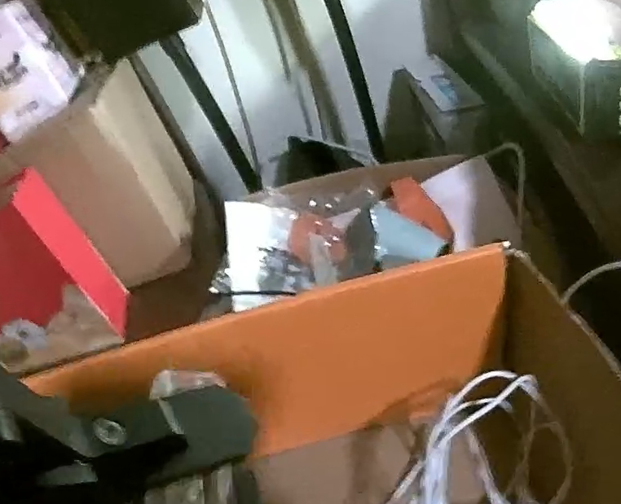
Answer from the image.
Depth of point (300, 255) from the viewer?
58.0 cm.
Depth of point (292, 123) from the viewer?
95.2 cm.
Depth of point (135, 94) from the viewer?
65.4 cm.
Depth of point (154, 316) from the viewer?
60.8 cm.
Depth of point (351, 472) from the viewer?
22.1 cm.
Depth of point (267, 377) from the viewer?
20.5 cm.
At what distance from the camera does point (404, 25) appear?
Maybe 85.1 cm.
